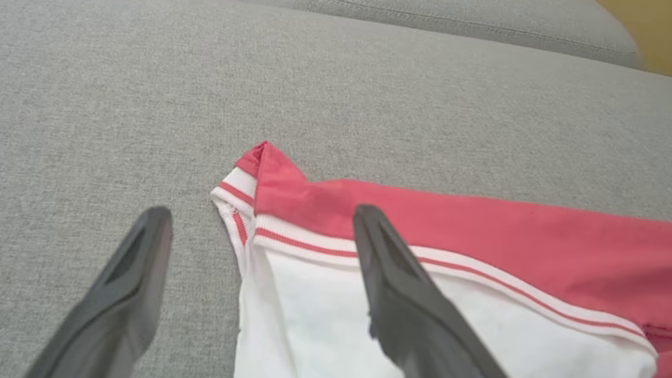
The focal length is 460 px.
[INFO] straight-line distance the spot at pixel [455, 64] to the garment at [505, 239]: 0.19 m
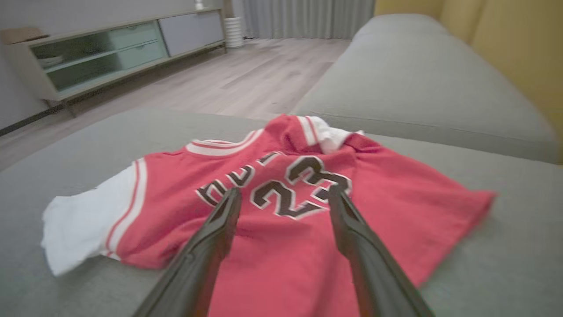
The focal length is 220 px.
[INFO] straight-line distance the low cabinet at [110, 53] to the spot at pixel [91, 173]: 1.96 m
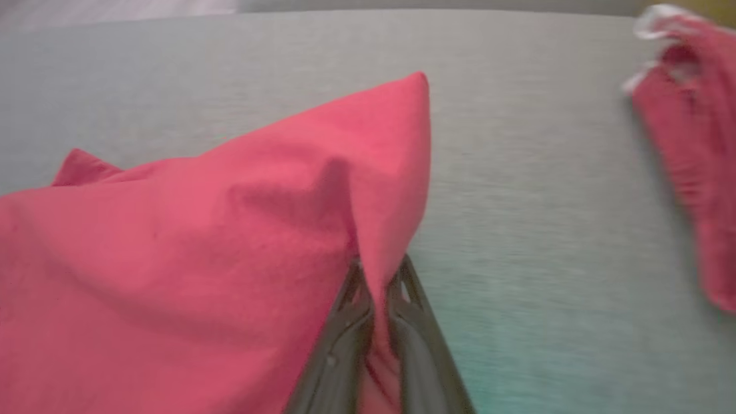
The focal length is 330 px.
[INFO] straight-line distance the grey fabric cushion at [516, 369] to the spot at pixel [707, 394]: 0.07 m
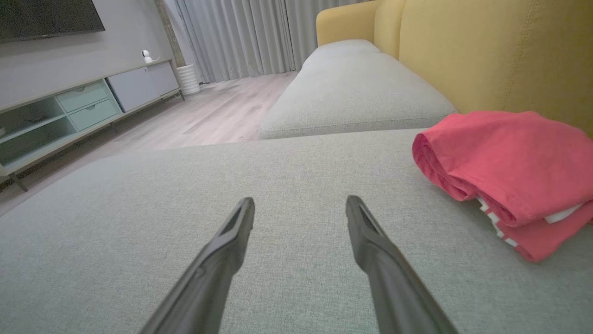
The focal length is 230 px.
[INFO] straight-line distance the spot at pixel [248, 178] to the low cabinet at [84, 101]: 2.27 m
